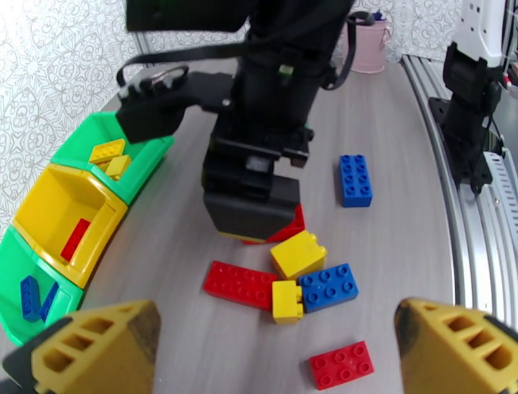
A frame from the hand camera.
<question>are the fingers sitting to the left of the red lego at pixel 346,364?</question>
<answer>Yes</answer>
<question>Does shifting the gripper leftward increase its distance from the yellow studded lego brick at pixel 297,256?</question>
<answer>Yes</answer>
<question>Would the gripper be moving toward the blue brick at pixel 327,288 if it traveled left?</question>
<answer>No</answer>
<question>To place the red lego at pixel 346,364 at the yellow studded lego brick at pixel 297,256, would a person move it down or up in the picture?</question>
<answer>Up</answer>
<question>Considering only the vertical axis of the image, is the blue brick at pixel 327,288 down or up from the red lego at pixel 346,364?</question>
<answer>Up</answer>
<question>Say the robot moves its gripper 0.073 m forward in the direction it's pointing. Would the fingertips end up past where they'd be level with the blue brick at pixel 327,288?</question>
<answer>No</answer>
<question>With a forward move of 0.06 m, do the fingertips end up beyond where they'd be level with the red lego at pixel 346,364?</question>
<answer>Yes</answer>
